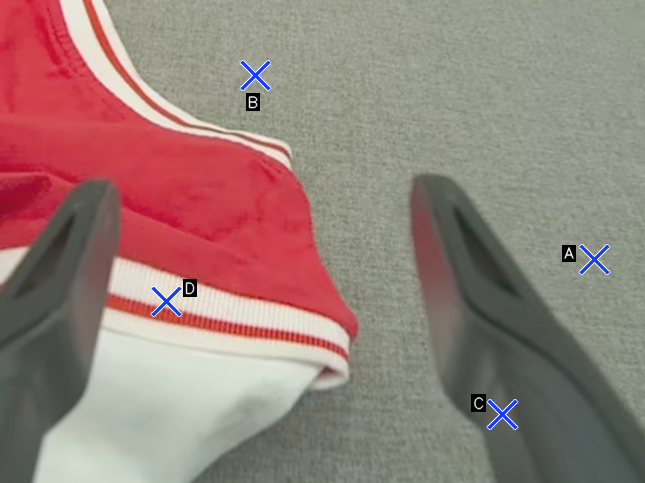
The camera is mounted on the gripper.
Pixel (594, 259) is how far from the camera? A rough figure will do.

about 25 centimeters

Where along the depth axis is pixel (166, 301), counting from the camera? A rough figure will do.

about 16 centimeters

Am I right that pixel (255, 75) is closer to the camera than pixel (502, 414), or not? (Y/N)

N

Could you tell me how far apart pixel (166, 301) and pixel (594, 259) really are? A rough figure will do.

about 15 centimeters

